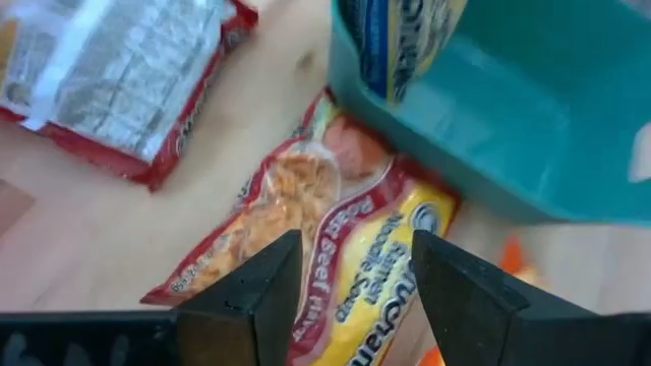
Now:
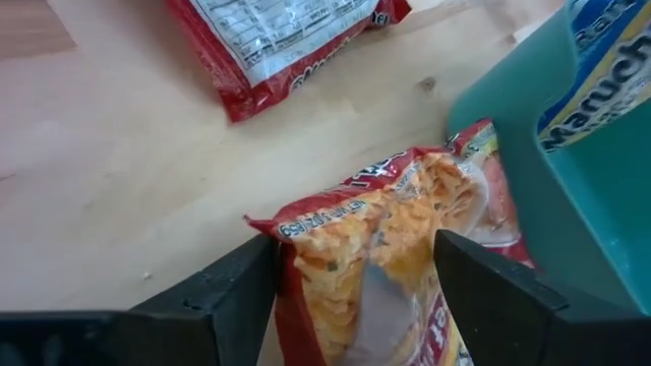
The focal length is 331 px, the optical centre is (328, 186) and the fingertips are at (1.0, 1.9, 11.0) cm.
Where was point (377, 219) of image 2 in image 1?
[239, 243]
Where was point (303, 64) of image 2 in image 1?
[177, 128]
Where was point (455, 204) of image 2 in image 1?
[318, 179]
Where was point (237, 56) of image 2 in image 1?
[128, 152]
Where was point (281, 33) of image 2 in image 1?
[146, 120]
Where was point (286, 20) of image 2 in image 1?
[145, 109]
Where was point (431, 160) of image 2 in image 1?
[281, 160]
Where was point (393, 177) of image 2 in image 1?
[256, 193]
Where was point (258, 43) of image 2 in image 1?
[135, 136]
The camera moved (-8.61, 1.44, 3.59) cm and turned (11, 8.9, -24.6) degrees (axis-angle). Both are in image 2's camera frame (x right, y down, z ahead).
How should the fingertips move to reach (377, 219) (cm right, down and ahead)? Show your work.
Match in image 1: (239, 243)
Lens distortion: small
With the camera's turn undone = (239, 243) rotated by (-11, -8.9, 24.6) degrees = (145, 256)
Shift in x = 145 - 377 = -232 px
Pixels from centre = 145 - 328 = -183 px
Depth = (focal length * move right - pixels from centre * move ahead) / shift = (331 * (-8.61) - (-183) * 3.59) / (-232) = (-2849.91 - (-656.97)) / (-232) = -2192.94 / (-232) = 9.5 cm
Right of the camera = (x - centre x) * depth / focal length = (377 - 328) * 9.5 / 331 = 1.4 cm
Down from the camera = (y - centre y) * depth / focal length = (219 - 186) * 9.5 / 331 = 0.9 cm
From the fingertips = (right, down, depth) - fingertips = (1.4, 0.9, 9.5) - (1.0, 1.9, 11.0) = (0.4, -1.0, -1.5) cm
Would closing now pinch that exact spot? maybe
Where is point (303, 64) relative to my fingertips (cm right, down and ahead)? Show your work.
Match in image 1: (177, 128)
Lens distortion: small
With the camera's turn undone = (177, 128) rotated by (-11, -8.9, 24.6) degrees = (145, 117)
Shift in x = 145 - 303 = -158 px
Pixels from centre = 145 - 328 = -183 px
Depth = (focal length * move right - pixels from centre * move ahead) / shift = (331 * (-8.61) - (-183) * 3.59) / (-158) = (-2849.91 - (-656.97)) / (-158) = -2192.94 / (-158) = 13.9 cm
Right of the camera = (x - centre x) * depth / focal length = (303 - 328) * 13.9 / 331 = -1.0 cm
Down from the camera = (y - centre y) * depth / focal length = (64 - 186) * 13.9 / 331 = -5.1 cm
From the fingertips = (right, down, depth) - fingertips = (-1.0, -5.1, 13.9) - (1.0, 1.9, 11.0) = (-2.0, -7.0, 2.9) cm
Would closing now pinch that exact spot? no
